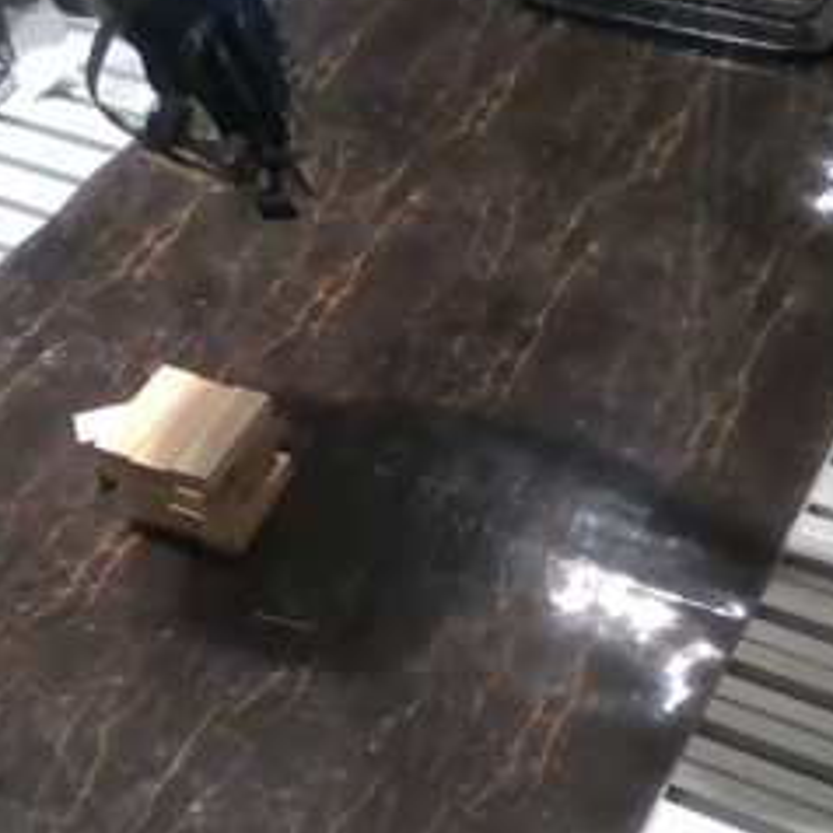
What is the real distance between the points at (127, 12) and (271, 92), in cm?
10.2
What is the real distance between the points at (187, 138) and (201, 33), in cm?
5.4
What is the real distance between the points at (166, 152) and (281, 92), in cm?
9.1
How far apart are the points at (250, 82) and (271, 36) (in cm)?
3.3
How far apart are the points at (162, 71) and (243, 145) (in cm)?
6.2
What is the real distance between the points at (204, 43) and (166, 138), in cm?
5.2
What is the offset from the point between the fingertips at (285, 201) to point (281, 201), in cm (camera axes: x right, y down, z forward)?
0.0, 0.3, -1.7
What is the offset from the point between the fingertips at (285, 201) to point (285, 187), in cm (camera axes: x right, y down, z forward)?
0.3, -0.3, -2.2
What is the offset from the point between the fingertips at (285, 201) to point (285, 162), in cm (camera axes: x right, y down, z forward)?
0.2, -1.7, -1.4
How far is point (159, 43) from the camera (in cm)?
73.2
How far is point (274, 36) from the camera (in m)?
0.811
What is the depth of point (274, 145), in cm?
82.1
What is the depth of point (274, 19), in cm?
81.0
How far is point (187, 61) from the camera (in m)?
0.745
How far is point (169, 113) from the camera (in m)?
0.743
